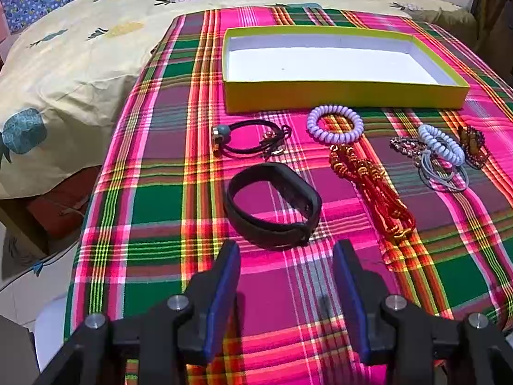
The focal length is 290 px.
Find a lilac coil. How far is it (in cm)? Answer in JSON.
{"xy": [324, 136], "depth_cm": 23.7}
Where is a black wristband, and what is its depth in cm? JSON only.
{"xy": [269, 235], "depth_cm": 16.8}
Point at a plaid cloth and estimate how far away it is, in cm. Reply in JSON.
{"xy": [155, 224], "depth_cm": 17.5}
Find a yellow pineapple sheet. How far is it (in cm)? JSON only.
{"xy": [45, 122], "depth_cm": 40.6}
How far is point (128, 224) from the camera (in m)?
0.17
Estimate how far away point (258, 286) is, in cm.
15.5
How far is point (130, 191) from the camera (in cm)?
19.1
